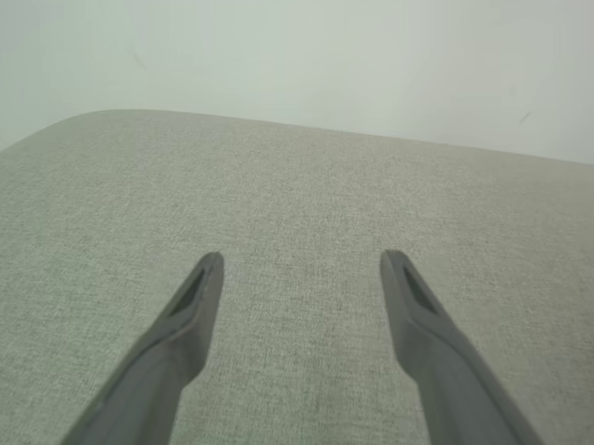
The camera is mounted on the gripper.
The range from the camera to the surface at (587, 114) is 54.8 centimeters.
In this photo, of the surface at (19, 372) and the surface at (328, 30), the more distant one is the surface at (328, 30).
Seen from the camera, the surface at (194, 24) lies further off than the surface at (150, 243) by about 30.7 centimeters.
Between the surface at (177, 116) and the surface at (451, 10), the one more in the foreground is the surface at (177, 116).
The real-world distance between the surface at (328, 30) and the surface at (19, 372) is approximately 51.4 centimeters.
